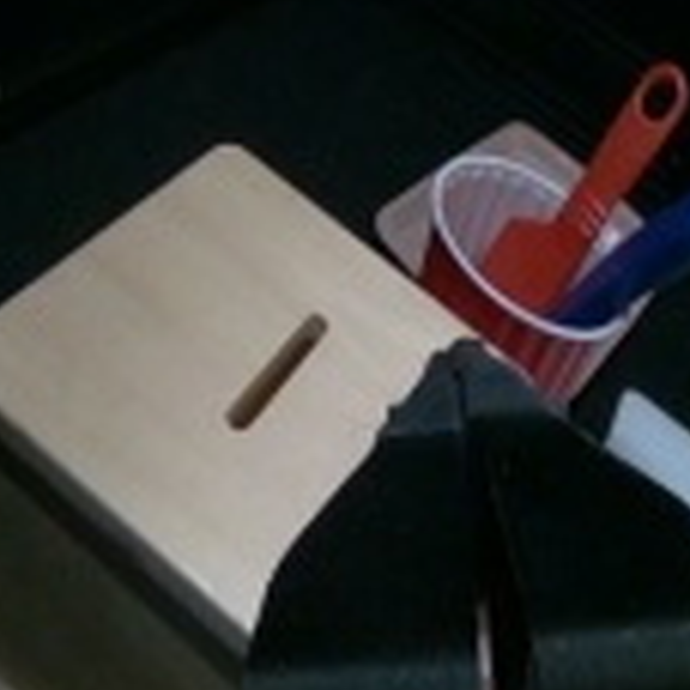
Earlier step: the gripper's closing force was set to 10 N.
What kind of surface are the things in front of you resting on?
They are resting on a dark, nearly black surface.
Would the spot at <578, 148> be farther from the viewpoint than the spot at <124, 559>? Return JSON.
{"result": true}
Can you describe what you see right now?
I see a pale wooden block-like object with a slot in its top, next to a red and white cup holding a red-handled item and a blue one, with my dark gripper in the foreground.
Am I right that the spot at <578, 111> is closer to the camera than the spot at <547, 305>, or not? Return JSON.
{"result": false}
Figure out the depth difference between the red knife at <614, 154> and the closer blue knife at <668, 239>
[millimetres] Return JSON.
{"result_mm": 64}
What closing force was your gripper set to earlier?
It was set to 10 N.
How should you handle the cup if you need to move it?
Grip it gently and keep it upright so it isn't crushed and the things inside don't fall out.
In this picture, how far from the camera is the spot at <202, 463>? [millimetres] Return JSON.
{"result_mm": 273}
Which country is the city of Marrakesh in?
Morocco
